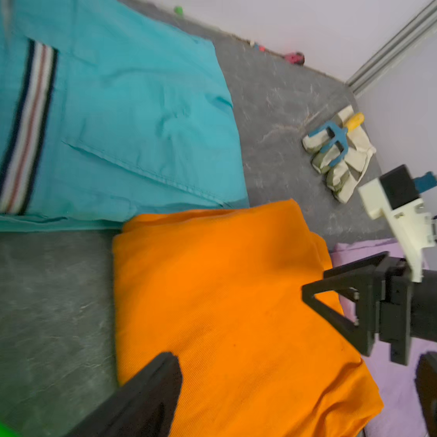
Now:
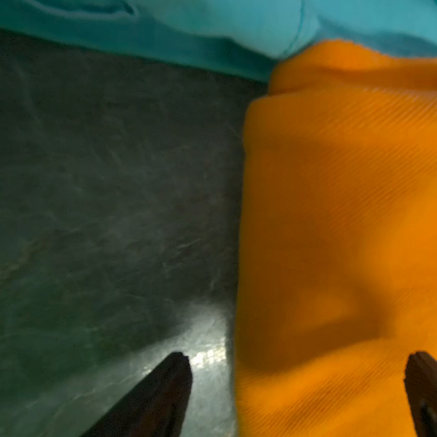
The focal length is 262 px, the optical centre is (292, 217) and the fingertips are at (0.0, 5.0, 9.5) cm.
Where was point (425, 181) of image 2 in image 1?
[187, 251]
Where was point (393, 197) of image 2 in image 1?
[177, 258]
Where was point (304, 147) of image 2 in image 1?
[135, 248]
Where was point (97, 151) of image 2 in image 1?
[39, 270]
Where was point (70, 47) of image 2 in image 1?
[30, 232]
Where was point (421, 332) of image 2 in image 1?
[209, 313]
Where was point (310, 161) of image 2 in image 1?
[140, 252]
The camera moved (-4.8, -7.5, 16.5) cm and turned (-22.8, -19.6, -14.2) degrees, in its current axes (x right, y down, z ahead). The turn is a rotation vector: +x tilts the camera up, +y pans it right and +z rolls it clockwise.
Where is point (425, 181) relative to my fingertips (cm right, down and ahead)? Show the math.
In image 1: (187, 251)
Lens distortion: small
With the camera's turn undone = (187, 251) rotated by (22.8, 19.6, 14.2) degrees = (288, 131)
Shift in x = 288 − 425 = -137 px
Pixels from centre = 288 − 292 = -4 px
Depth = (focal length × move right − pixels from centre × move ahead) / shift = (262 × (-4.8) − (-4) × 16.5) / (-137) = (-1257.6 − (-66)) / (-137) = -1191.6 / (-137) = 8.7 cm
Right of the camera = (x − centre x) × depth / focal length = (425 − 292) × 8.7 / 262 = 4.4 cm
Down from the camera = (y − centre y) × depth / focal length = (181 − 217) × 8.7 / 262 = -1.2 cm
From the fingertips = (right, down, depth) − fingertips = (4.4, -1.2, 8.7) − (0.0, 5.0, 9.5) = (4.4, -6.2, -0.8) cm
Would the fingertips close on that exact spot? no
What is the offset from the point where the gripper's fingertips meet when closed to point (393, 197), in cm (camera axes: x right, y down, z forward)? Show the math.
In image 1: (177, 258)
Lens distortion: small
With the camera's turn undone = (177, 258) rotated by (22.8, 19.6, 14.2) degrees = (278, 136)
Shift in x = 278 − 393 = -115 px
Pixels from centre = 278 − 292 = -14 px
Depth = (focal length × move right − pixels from centre × move ahead) / shift = (262 × (-4.8) − (-14) × 16.5) / (-115) = (-1257.6 − (-231)) / (-115) = -1026.6 / (-115) = 8.9 cm
Right of the camera = (x − centre x) × depth / focal length = (393 − 292) × 8.9 / 262 = 3.4 cm
Down from the camera = (y − centre y) × depth / focal length = (197 − 217) × 8.9 / 262 = -0.7 cm
From the fingertips = (right, down, depth) − fingertips = (3.4, -0.7, 8.9) − (0.0, 5.0, 9.5) = (3.4, -5.7, -0.6) cm
Would the fingertips close on that exact spot? no
